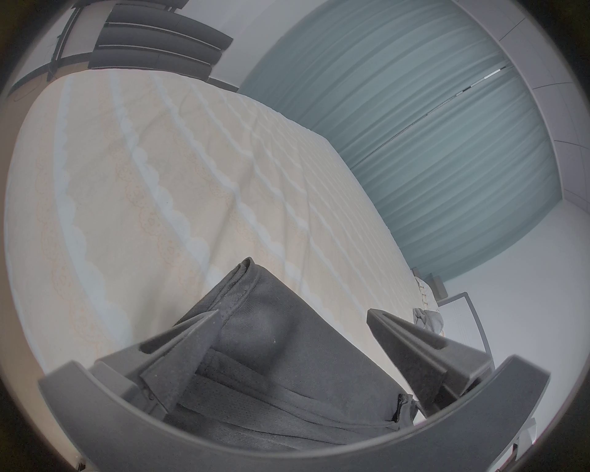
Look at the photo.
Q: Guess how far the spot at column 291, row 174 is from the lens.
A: ~30.8 centimetres
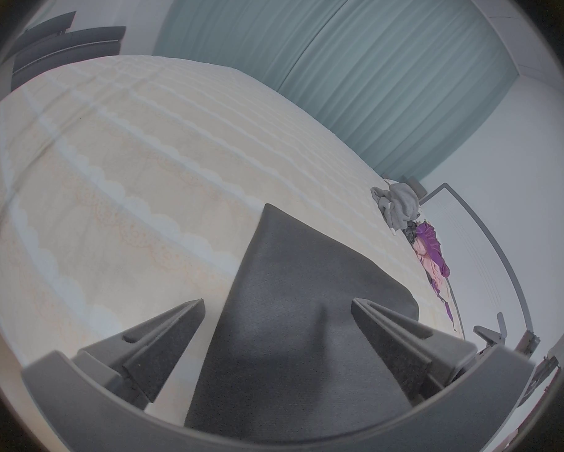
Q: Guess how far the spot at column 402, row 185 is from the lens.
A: ~48.7 centimetres
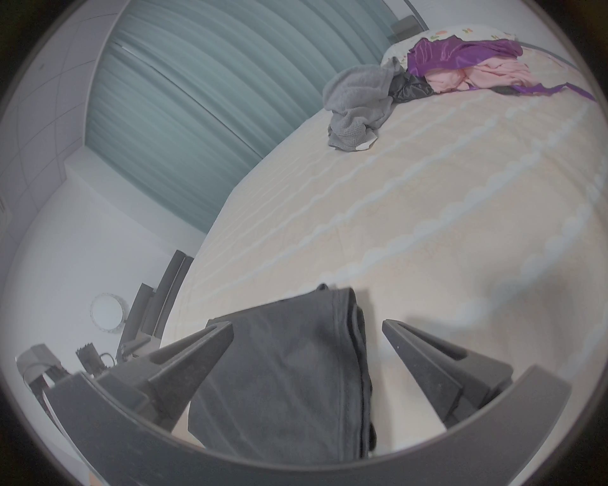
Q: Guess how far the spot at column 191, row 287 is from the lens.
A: ~60.2 centimetres
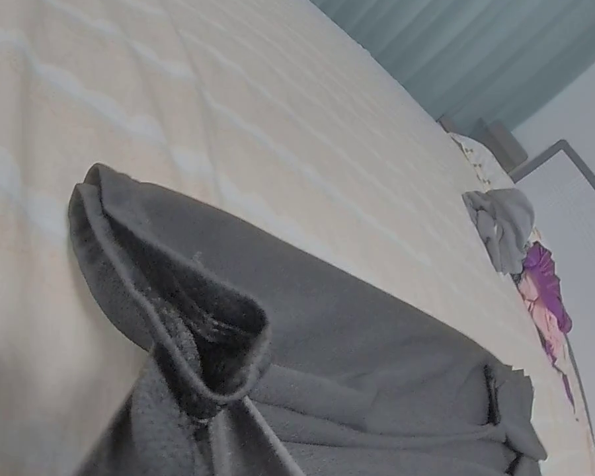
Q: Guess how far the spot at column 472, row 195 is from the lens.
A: ~80.7 centimetres
